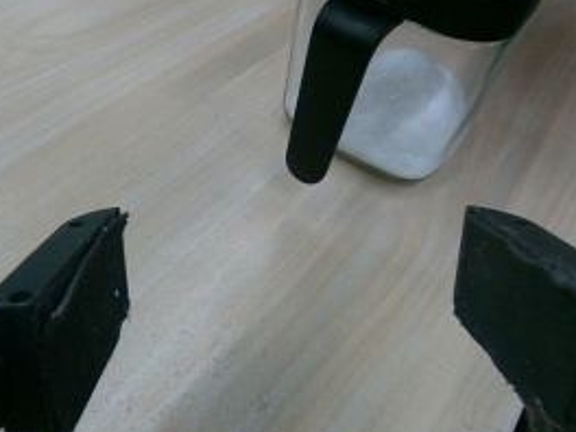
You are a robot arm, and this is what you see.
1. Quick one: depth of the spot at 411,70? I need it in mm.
154 mm
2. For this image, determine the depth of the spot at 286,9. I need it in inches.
10.6 in
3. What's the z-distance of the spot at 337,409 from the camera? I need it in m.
0.140 m
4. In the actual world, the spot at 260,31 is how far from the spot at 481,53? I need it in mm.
139 mm
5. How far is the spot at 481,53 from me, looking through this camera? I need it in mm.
145 mm
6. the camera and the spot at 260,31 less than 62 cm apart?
Yes
